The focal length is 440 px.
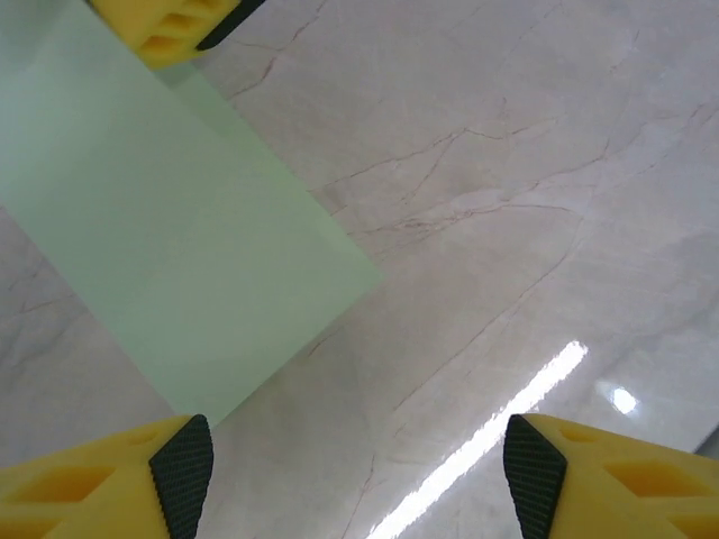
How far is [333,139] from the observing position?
186 millimetres

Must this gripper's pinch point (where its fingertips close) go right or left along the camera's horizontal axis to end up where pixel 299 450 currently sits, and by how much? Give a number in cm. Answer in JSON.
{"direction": "left", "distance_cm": 2.1}

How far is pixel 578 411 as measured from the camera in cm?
17.6

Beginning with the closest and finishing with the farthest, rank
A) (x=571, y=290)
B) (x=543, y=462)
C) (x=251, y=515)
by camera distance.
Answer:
(x=543, y=462), (x=251, y=515), (x=571, y=290)

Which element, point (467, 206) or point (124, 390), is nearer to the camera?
point (124, 390)

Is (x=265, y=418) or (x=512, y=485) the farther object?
(x=265, y=418)

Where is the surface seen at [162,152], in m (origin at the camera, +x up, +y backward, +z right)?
(0.049, -0.180, -0.078)

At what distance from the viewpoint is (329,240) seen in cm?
18.0

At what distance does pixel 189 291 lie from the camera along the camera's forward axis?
0.173 m

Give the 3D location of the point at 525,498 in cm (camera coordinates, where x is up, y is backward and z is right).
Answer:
(-4.4, -8.4, 3.3)

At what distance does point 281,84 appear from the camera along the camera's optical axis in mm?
188

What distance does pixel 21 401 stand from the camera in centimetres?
16.3

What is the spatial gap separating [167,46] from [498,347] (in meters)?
0.158

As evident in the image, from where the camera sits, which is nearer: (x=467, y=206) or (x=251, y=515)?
(x=251, y=515)

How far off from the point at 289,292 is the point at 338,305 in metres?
0.020

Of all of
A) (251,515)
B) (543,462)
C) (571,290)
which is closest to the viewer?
(543,462)

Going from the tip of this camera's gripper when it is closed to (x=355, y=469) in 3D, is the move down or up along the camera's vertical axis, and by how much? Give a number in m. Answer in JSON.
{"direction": "down", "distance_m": 0.040}

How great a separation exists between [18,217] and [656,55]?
0.939ft

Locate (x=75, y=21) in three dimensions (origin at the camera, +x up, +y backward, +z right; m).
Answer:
(0.106, -0.186, -0.118)

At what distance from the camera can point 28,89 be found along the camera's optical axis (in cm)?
18.1

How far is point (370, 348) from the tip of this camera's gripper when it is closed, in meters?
0.082

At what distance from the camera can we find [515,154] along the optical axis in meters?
0.191

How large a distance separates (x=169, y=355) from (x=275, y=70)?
12.7 centimetres

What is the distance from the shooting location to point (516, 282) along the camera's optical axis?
0.182m

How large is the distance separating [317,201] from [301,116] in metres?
0.038

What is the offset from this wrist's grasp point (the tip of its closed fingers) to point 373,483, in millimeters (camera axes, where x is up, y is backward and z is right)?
(-45, -74, 7)

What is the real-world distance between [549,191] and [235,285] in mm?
138
